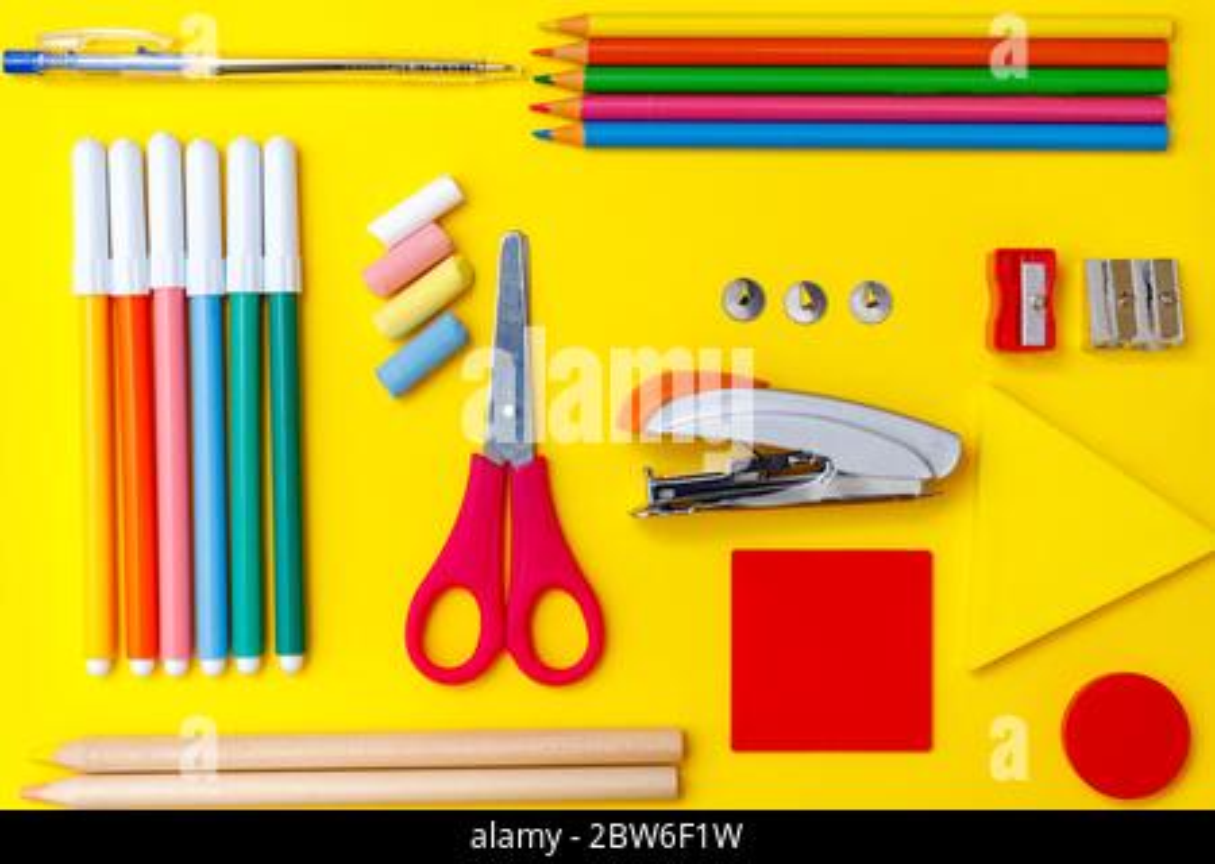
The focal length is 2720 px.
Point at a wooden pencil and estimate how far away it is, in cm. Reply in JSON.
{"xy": [365, 789], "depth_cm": 75.1}
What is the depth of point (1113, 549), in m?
0.757
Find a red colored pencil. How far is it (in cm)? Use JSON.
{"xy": [859, 49], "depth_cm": 75.2}
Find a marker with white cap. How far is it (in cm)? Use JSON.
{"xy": [171, 403], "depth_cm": 75.0}
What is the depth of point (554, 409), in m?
0.760
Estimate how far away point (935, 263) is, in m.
0.761
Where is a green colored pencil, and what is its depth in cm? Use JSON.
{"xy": [873, 82], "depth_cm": 75.1}
